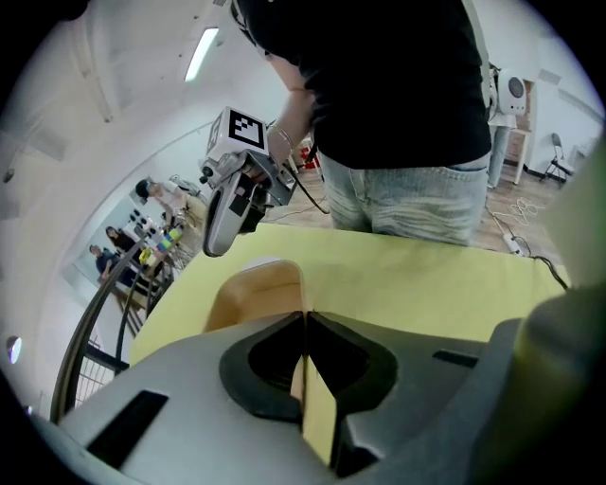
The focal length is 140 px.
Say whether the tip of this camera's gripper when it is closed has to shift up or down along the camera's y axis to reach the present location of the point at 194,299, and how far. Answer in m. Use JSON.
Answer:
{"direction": "down", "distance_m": 0.110}

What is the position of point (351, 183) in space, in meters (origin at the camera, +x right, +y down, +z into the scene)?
(0.087, -0.108, 0.241)

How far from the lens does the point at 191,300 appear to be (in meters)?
0.334

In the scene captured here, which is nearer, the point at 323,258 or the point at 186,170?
the point at 323,258

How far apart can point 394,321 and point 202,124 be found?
4348 millimetres

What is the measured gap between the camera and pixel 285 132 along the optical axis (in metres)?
0.208

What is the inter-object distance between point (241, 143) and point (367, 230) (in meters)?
0.278

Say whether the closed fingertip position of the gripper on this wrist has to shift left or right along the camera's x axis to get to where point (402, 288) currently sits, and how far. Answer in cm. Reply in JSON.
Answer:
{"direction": "right", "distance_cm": 12.8}

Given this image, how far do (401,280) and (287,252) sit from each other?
228 millimetres

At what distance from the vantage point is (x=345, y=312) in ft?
0.596

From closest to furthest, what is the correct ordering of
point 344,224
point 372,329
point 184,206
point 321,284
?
point 372,329 < point 321,284 < point 344,224 < point 184,206

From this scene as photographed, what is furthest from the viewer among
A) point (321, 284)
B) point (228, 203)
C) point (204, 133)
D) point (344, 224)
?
point (204, 133)

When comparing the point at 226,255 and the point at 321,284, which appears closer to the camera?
the point at 321,284

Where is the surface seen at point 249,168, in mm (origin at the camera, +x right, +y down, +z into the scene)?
(-70, -96, 164)

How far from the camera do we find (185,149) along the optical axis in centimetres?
230.5

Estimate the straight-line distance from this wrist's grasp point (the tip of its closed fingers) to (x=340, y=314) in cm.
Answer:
9.5

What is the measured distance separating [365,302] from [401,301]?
0.047 meters

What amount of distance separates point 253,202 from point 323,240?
0.525 ft

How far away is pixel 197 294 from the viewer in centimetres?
34.6

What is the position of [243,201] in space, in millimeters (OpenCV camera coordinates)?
(-73, -51, 163)

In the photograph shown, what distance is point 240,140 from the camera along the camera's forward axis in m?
0.144

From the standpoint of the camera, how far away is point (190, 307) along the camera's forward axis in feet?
1.039

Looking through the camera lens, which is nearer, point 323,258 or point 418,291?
point 418,291

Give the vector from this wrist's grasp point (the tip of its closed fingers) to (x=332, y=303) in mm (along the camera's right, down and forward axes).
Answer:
(34, 36, 87)

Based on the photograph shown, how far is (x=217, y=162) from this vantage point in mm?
168

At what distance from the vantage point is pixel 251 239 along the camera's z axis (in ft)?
1.428

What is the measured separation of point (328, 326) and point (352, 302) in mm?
124
